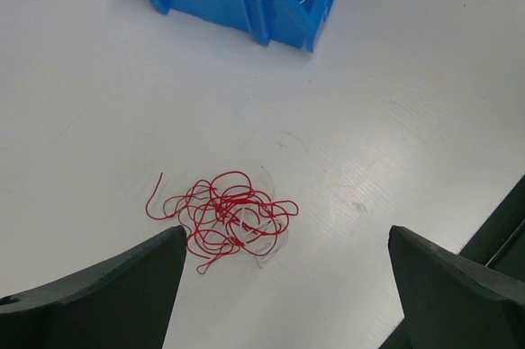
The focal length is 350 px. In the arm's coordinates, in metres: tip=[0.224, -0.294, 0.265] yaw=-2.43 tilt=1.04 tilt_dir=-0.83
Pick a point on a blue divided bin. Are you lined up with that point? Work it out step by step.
Blue divided bin: at (283, 7)
Spot straight below the gripper: (298, 242)
Offset right in the picture: about -0.013 m
Offset up in the picture: about 0.227 m
Picture right, in the arm's axes = (cos(yaw), sin(yaw)) = (cos(-2.43), sin(-2.43)) = (-0.757, -0.653)
Picture up, in the arm's axes = (-sin(yaw), cos(yaw)) = (0.653, -0.757)
Move = offset right * picture right + offset up * picture up = -0.013 * (-0.757, -0.653) + 0.227 * (0.653, -0.757) = (0.158, -0.163) m
Goal = tip + move = (0.224, -0.294) + (0.158, -0.163) = (0.382, -0.457) m
Length of the move = sqrt(0.158^2 + (-0.163)^2) = 0.227 m
Lined up (within 0.02 m)? 0.227 >= 0.02, so no
